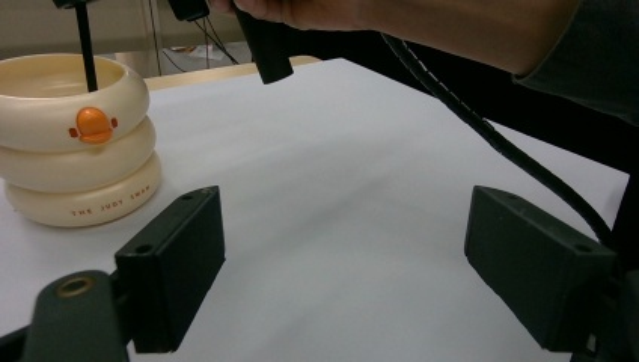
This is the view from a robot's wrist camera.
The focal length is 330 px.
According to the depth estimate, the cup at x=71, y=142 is 7.7 inches from the camera.
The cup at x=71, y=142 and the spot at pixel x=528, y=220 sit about 9.2 inches from each other.
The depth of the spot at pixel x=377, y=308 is 8.7 inches.
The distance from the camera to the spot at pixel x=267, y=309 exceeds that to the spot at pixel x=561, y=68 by 1.4 inches.
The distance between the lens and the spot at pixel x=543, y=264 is 2.9 inches.
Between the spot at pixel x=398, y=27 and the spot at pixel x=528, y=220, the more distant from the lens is the spot at pixel x=398, y=27.
